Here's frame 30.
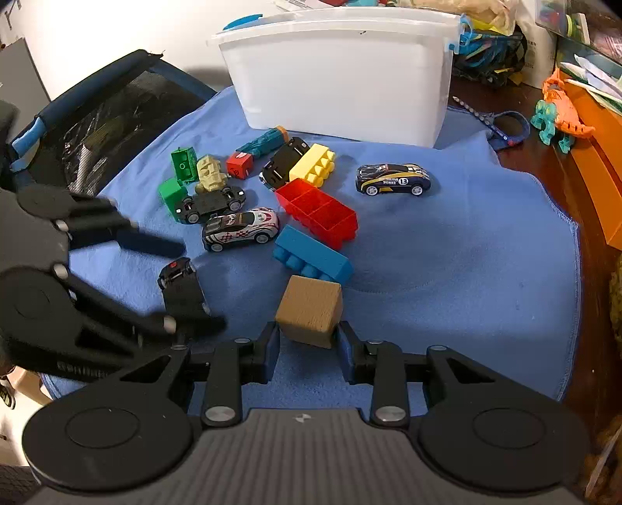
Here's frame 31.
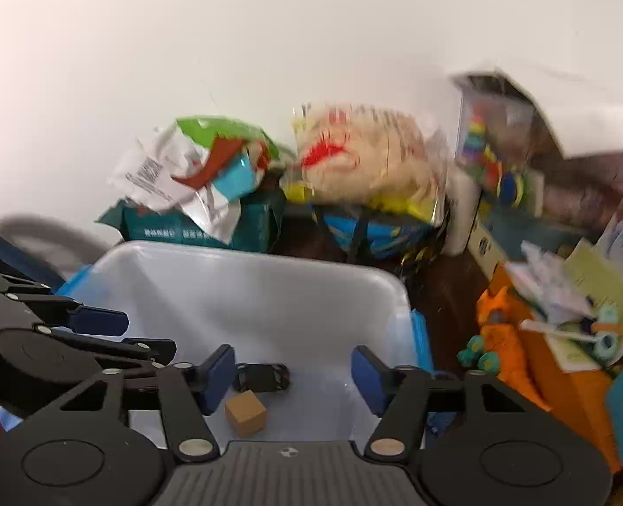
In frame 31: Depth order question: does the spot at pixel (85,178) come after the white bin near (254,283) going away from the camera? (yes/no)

Yes.

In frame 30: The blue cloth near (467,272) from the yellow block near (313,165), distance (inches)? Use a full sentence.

The distance from the blue cloth near (467,272) to the yellow block near (313,165) is 6.1 inches.

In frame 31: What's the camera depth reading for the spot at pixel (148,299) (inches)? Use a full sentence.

Relative to the camera, the spot at pixel (148,299) sits at a depth of 12.2 inches.

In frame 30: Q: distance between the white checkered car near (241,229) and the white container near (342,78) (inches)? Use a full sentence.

The actual distance between the white checkered car near (241,229) and the white container near (342,78) is close to 6.9 inches.

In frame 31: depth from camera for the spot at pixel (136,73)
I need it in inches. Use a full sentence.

From where the picture was taken, the spot at pixel (136,73) is about 21.4 inches away.

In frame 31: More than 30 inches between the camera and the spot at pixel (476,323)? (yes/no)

No.

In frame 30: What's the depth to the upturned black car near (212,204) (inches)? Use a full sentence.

The camera depth at the upturned black car near (212,204) is 9.7 inches.

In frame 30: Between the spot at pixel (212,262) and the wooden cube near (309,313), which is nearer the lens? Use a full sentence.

Checking the wooden cube near (309,313) against the spot at pixel (212,262), the one with less depth is the wooden cube near (309,313).

